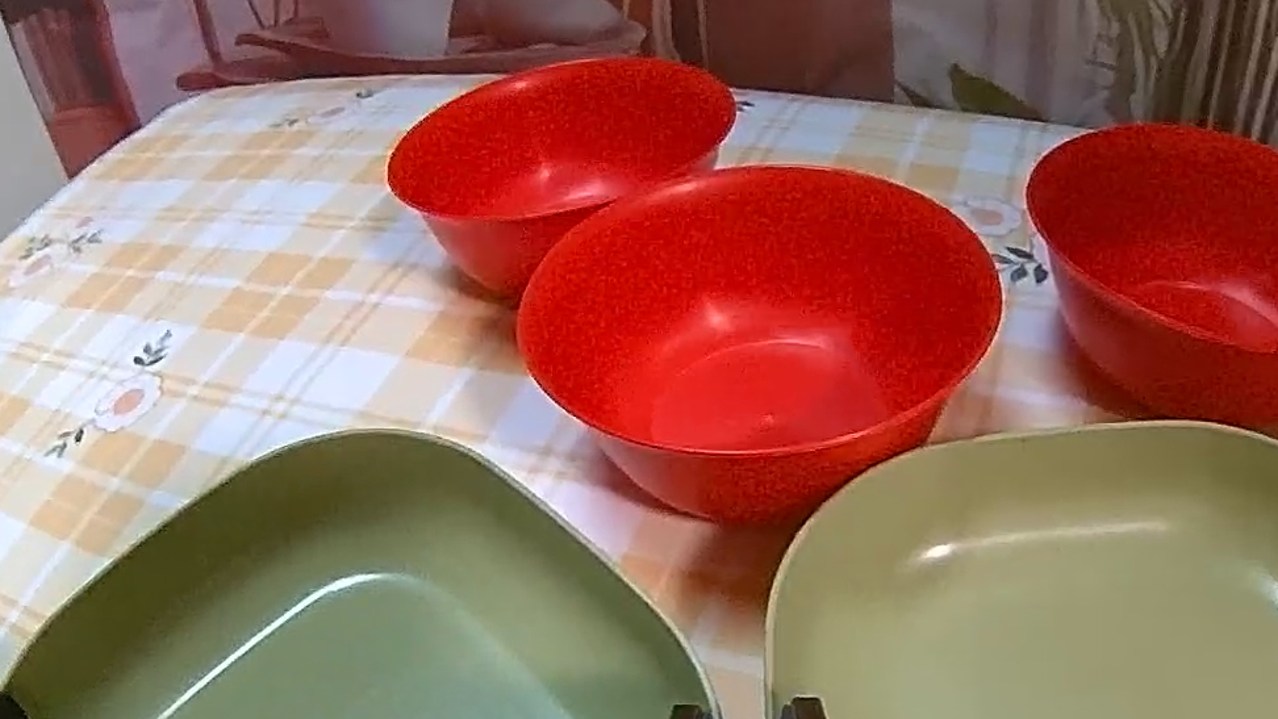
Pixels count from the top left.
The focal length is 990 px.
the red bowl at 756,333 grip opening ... 11.5 cm
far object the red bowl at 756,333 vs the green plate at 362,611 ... the red bowl
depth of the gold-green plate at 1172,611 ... 21.8 cm
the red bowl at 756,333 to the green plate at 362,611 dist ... 14.5 cm
